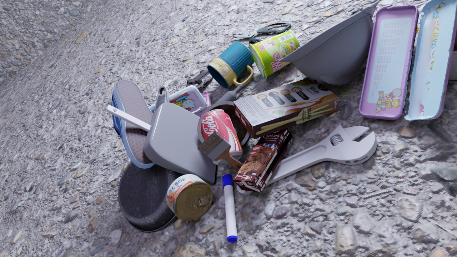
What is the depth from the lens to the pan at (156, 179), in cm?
75.9
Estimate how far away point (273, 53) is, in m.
0.77
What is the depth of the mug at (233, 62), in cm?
89.0
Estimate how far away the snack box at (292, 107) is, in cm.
67.5
